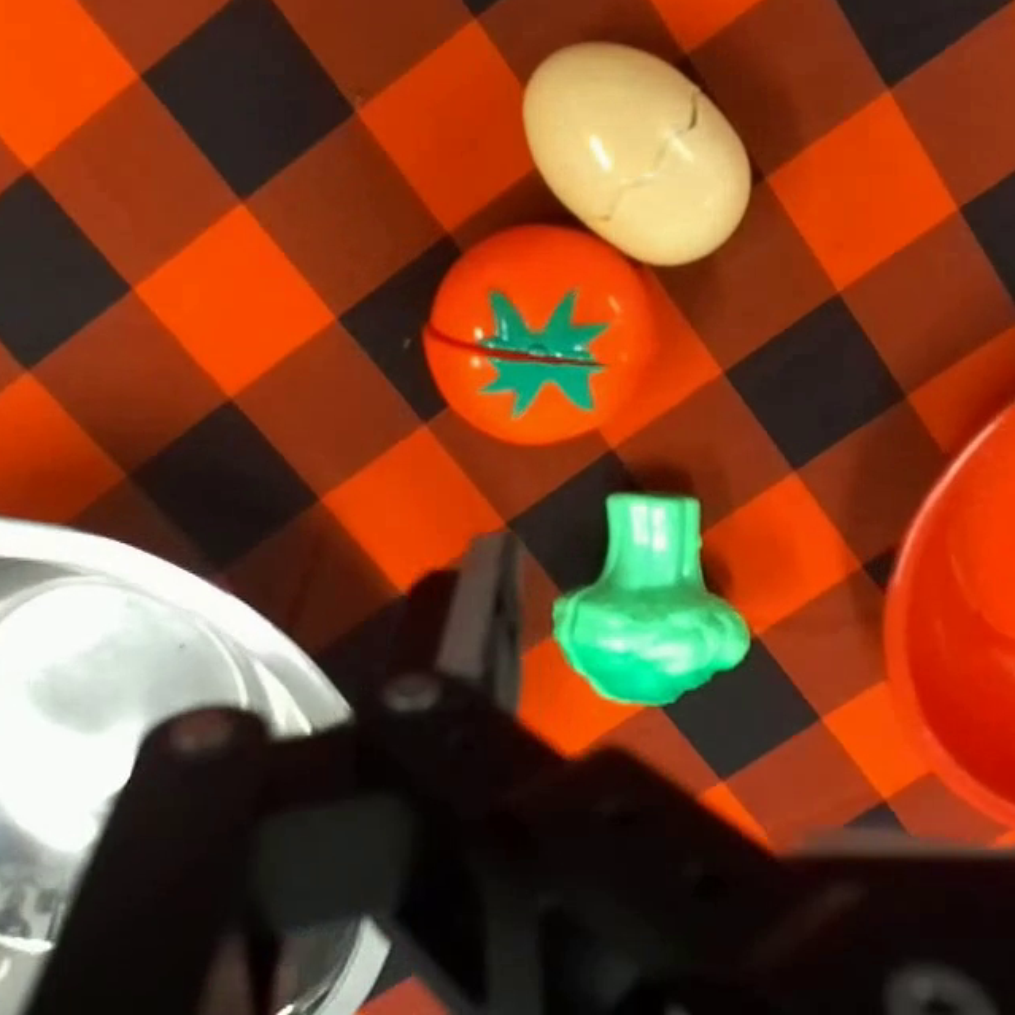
**Vertically in the frame, which direction is the cracked egg from the tomato at 545,332: down or up?
A) up
B) down**
A)

**Quick check: is the cracked egg too wide for fingers that open to 1 in?
A) No
B) Yes**
B)

